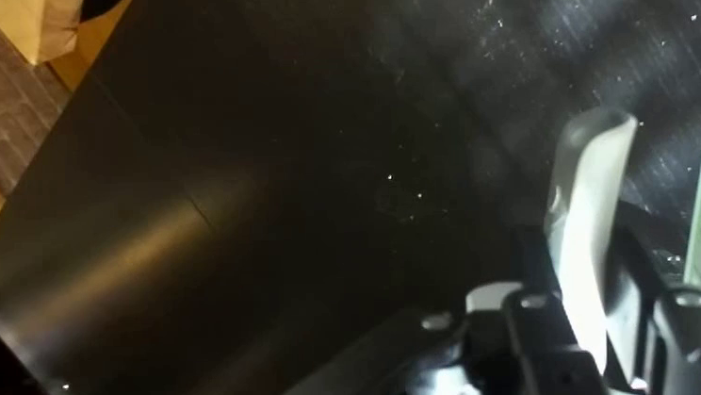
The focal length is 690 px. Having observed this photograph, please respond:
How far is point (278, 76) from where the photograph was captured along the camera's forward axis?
0.41 meters

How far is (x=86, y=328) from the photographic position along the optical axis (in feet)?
3.08

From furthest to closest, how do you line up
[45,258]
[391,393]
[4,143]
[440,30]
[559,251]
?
1. [4,143]
2. [45,258]
3. [440,30]
4. [559,251]
5. [391,393]

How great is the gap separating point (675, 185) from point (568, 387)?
0.691 feet

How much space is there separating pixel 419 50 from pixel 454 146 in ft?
0.17

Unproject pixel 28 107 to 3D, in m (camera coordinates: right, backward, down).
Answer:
(-1.046, -2.469, -0.297)

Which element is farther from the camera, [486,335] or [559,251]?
[559,251]

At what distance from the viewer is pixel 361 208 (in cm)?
42.4

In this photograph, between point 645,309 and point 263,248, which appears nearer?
point 645,309

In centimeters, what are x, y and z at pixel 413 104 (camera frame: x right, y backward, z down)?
(3.2, -34.9, -4.7)

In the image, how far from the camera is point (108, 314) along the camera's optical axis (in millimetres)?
849

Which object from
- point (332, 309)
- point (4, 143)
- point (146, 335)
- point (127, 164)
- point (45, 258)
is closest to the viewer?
point (332, 309)

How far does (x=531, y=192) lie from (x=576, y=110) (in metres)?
0.05

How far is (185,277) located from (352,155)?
30.7 centimetres

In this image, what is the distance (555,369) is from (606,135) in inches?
2.90

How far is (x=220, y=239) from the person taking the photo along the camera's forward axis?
1.869 ft

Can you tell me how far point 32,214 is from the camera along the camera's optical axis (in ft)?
2.72

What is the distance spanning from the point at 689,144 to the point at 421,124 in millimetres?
136

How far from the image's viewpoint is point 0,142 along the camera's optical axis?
241.2cm

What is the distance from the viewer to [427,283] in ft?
1.38

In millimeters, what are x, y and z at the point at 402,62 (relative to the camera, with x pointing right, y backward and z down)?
(26, -338, -66)

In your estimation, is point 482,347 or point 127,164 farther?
point 127,164

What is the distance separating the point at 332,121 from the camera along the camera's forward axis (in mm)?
399
